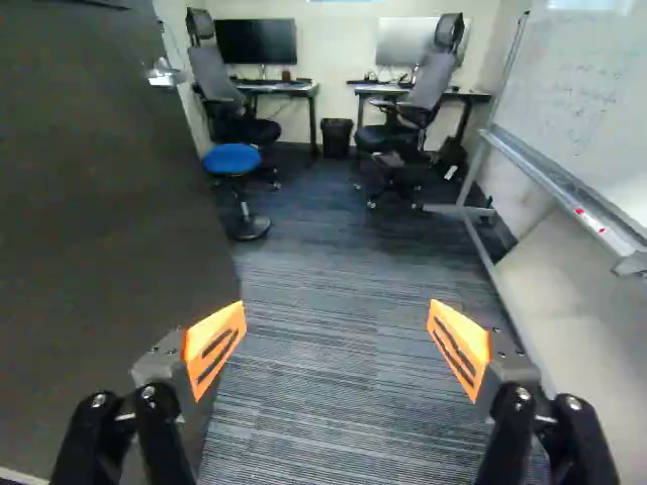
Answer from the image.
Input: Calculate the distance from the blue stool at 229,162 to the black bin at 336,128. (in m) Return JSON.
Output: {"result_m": 1.77}
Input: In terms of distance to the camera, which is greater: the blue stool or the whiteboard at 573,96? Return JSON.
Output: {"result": "blue stool"}
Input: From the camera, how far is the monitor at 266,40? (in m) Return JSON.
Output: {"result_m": 2.34}
